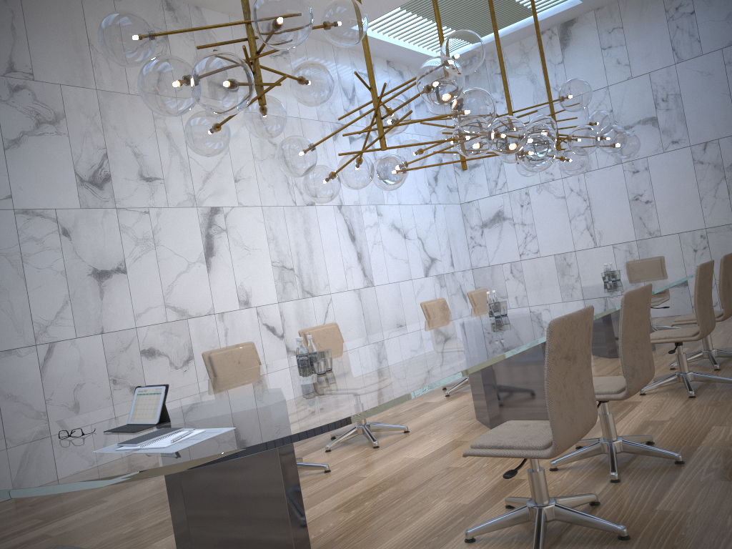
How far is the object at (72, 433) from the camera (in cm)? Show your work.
Opposite edges: (58, 435), (96, 430)
Real span ≈ 16.6 cm
Span in pixels = √((96 − 58)² + (435 − 430)²) = 38 px
Focal length ≈ 630 px
Distance from the camera = focal length × real span ÷ span in pixels = 630 × 16.6 ÷ 38 = 275.2 cm
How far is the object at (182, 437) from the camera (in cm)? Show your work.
Opposite edges: (171, 442), (193, 430)
Real span ≈ 8.9 cm
Span in pixels = √((193 − 171)² + (442 − 430)²) = 25 px
Distance from the camera = focal length × real span ÷ span in pixels = 630 × 8.9 ÷ 25 = 224.3 cm
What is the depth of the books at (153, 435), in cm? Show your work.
Opposite edges: (119, 446), (179, 427)
Real span ≈ 23.5 cm
Span in pixels = √((179 − 119)² + (446 − 427)²) = 63 px
Distance from the camera = focal length × real span ÷ span in pixels = 630 × 23.5 ÷ 63 = 235.0 cm
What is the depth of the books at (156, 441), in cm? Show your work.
Opposite edges: (117, 450), (204, 429)
Real span ≈ 32.3 cm
Span in pixels = √((204 − 117)² + (450 − 429)²) = 89 px
Distance from the camera = focal length × real span ÷ span in pixels = 630 × 32.3 ÷ 89 = 228.6 cm
